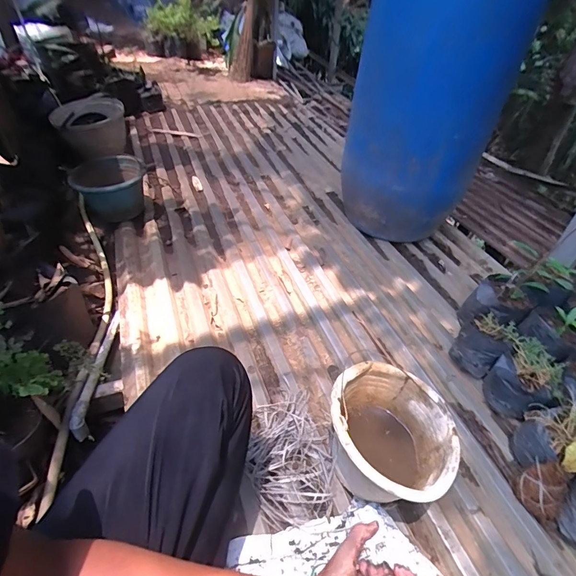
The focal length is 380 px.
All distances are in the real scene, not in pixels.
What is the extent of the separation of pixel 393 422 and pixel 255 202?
1.003 m

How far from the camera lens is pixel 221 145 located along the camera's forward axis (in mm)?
1826

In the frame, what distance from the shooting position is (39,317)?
0.819 meters

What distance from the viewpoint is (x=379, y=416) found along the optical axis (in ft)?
2.635

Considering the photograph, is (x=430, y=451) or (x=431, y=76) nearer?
(x=430, y=451)

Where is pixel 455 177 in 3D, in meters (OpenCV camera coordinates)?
(0.551, -0.363, 1.239)

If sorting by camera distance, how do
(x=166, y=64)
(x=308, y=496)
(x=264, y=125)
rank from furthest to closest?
(x=166, y=64)
(x=264, y=125)
(x=308, y=496)

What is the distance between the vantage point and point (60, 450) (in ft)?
2.395

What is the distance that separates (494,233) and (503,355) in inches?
30.43

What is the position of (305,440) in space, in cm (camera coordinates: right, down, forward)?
(3.5, 31.2, 77.2)

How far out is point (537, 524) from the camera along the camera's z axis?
0.714 metres

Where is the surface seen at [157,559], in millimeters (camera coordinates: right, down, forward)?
(-130, 271, 376)

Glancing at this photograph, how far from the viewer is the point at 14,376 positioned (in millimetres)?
719

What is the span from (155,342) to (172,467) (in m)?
0.570

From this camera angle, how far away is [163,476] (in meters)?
0.437

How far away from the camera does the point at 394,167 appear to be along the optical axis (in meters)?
1.246

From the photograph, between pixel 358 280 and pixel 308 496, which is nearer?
pixel 308 496

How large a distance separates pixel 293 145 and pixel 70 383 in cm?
160.3

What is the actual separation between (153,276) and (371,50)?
0.955m

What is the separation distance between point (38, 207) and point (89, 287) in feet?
1.026

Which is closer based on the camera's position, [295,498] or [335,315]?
[295,498]

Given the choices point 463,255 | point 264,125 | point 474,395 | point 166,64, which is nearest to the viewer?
point 474,395

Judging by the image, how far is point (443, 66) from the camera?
1085mm
